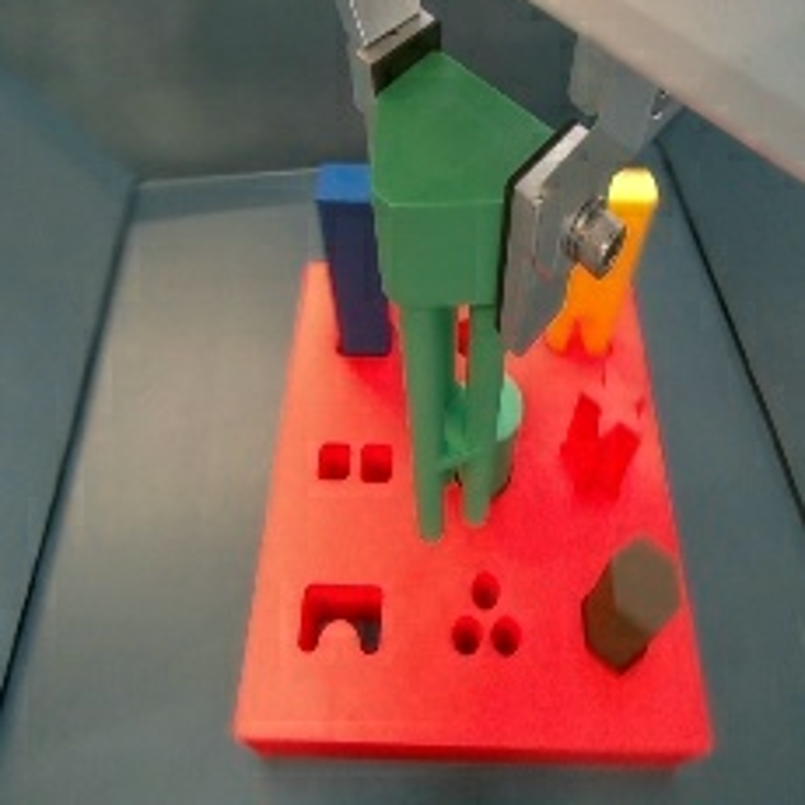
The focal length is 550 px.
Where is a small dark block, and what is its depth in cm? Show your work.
Position in the image: (635, 600)
Endpoints: (593, 648), (666, 558)
Size in pixels = √((666 - 593)² + (648 - 558)²) = 116 px
True size ≈ 5.2 cm
Distance = focal length · true size / size in pixels = 550 · 5.2 / 116 = 24.7 cm
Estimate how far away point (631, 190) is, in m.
0.278
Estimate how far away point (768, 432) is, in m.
0.389
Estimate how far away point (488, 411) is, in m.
0.190
